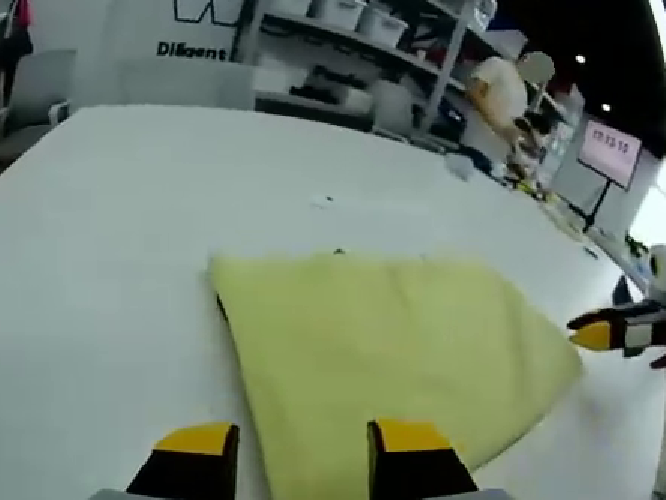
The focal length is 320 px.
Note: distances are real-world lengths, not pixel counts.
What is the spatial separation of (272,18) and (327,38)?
0.72m

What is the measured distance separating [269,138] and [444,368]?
0.57 metres

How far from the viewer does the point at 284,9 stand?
1.56m

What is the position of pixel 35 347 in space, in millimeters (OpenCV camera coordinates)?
(-187, 56, 127)

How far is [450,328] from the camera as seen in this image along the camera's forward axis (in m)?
0.28

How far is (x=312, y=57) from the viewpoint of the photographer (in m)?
2.35

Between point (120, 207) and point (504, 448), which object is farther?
point (120, 207)

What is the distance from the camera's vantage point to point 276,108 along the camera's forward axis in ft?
7.11

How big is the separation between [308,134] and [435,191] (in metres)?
0.34

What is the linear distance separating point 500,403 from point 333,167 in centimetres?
47.8

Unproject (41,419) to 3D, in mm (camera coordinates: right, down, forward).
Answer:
(-155, 87, 96)

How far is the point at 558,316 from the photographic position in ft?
1.31

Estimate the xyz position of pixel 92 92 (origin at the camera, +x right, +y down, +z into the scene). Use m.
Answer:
(-1.608, -1.172, 1.541)

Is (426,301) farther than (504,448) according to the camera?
Yes

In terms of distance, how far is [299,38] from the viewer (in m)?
2.19

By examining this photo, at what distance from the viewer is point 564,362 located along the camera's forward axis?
297 millimetres

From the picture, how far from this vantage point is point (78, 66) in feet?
4.47

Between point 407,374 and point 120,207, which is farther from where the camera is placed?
point 120,207

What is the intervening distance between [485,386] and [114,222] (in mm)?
369

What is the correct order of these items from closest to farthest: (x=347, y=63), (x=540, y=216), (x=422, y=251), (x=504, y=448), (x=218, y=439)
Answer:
(x=218, y=439)
(x=504, y=448)
(x=422, y=251)
(x=540, y=216)
(x=347, y=63)

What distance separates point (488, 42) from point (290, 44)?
68.46 inches

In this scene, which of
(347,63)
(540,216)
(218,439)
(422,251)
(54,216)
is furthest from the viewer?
(347,63)

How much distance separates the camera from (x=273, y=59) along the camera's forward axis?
1.91 m
